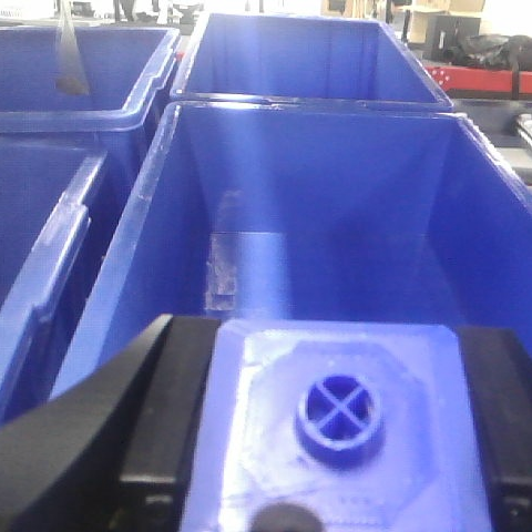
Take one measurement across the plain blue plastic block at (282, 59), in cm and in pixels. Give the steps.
Real span ≈ 33.6 cm
Opposite edges: (185, 56), (420, 65)
Span in the image = √((420 - 185)² + (65 - 56)²) = 235 px
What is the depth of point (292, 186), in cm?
66.6
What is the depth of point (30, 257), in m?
0.366
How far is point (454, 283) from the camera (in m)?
0.619
